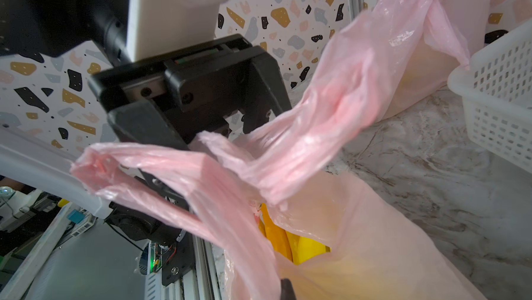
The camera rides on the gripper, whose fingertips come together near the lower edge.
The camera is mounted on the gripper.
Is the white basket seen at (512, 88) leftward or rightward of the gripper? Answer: right
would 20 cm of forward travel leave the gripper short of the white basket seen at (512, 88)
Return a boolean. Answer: true
